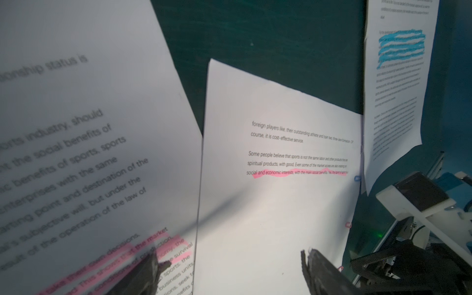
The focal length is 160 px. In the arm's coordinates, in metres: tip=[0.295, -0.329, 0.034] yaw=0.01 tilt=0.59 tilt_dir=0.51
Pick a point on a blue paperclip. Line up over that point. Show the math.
Blue paperclip: pixel (358, 178)
Spot straight below the gripper: (217, 234)
Offset right in the image ≈ 0.189 m
Offset up in the image ≈ 0.007 m
Image right, in the arm's axes = (cos(yaw), sin(yaw)) = (cos(0.01), sin(0.01)) = (1.000, 0.010)
Image up, in the arm's axes = (-sin(yaw), cos(yaw)) = (-0.010, 1.000)
Move = offset right × image right + offset up × image up = 0.189 × (1.000, 0.010) + 0.007 × (-0.010, 1.000) = (0.189, 0.009) m
Goal = tip + move = (0.295, -0.329) + (0.189, 0.009) = (0.484, -0.320) m
Distance to move = √(0.189² + 0.009²) = 0.189 m
Lined up already (within 0.02 m)? 0.189 ≥ 0.02, so no
